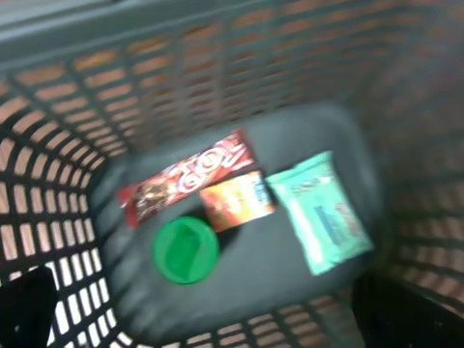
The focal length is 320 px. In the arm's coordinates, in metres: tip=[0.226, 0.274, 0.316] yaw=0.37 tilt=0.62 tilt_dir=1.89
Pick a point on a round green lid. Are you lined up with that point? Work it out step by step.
Round green lid: pixel (185, 248)
Going straight down, the gripper lands at: (193, 245)
Error right in the image ≈ -0.008 m
Error up in the image ≈ -0.003 m
Image right, in the arm's axes = (cos(yaw), sin(yaw)) = (cos(0.37), sin(0.37)) = (0.932, 0.362)
Image up, in the arm's axes = (-sin(yaw), cos(yaw)) = (-0.362, 0.932)
Move = error right · image right + error up · image up = -0.008 · (0.932, 0.362) + (-0.003) · (-0.362, 0.932) = (-0.006, -0.006) m
Target = tip + move = (0.226, 0.274) + (-0.006, -0.006) = (0.220, 0.268) m
Distance to move = √((-0.006)² + (-0.006)²) = 0.008 m
Lined up (within 0.02 m)? 0.008 < 0.02, so yes
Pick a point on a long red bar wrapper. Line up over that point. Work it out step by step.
Long red bar wrapper: pixel (185, 178)
Going straight down, the gripper lands at: (193, 245)
Error right in the image ≈ -0.010 m
Error up in the image ≈ 0.076 m
Image right, in the arm's axes = (cos(yaw), sin(yaw)) = (cos(0.37), sin(0.37)) = (0.932, 0.362)
Image up, in the arm's axes = (-sin(yaw), cos(yaw)) = (-0.362, 0.932)
Move = error right · image right + error up · image up = -0.010 · (0.932, 0.362) + 0.076 · (-0.362, 0.932) = (-0.037, 0.067) m
Target = tip + move = (0.226, 0.274) + (-0.037, 0.067) = (0.189, 0.341) m
Distance to move = √((-0.037)² + 0.067²) = 0.077 m
Lined up already (within 0.02 m)? 0.077 ≥ 0.02, so no
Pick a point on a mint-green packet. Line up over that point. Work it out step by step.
Mint-green packet: pixel (322, 213)
Going straight down, the gripper lands at: (193, 245)
Error right in the image ≈ 0.152 m
Error up in the image ≈ 0.034 m
Image right, in the arm's axes = (cos(yaw), sin(yaw)) = (cos(0.37), sin(0.37)) = (0.932, 0.362)
Image up, in the arm's axes = (-sin(yaw), cos(yaw)) = (-0.362, 0.932)
Move = error right · image right + error up · image up = 0.152 · (0.932, 0.362) + 0.034 · (-0.362, 0.932) = (0.129, 0.087) m
Target = tip + move = (0.226, 0.274) + (0.129, 0.087) = (0.355, 0.361) m
Distance to move = √(0.129² + 0.087²) = 0.156 m
Lined up already (within 0.02 m)? 0.156 ≥ 0.02, so no
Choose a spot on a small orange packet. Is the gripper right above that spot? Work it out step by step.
Small orange packet: pixel (236, 201)
Going straight down, the gripper lands at: (193, 245)
Error right in the image ≈ 0.049 m
Error up in the image ≈ 0.047 m
Image right, in the arm's axes = (cos(yaw), sin(yaw)) = (cos(0.37), sin(0.37)) = (0.932, 0.362)
Image up, in the arm's axes = (-sin(yaw), cos(yaw)) = (-0.362, 0.932)
Move = error right · image right + error up · image up = 0.049 · (0.932, 0.362) + 0.047 · (-0.362, 0.932) = (0.029, 0.062) m
Target = tip + move = (0.226, 0.274) + (0.029, 0.062) = (0.255, 0.336) m
Distance to move = √(0.029² + 0.062²) = 0.068 m
Lined up (within 0.02 m)? 0.068 ≥ 0.02, so no
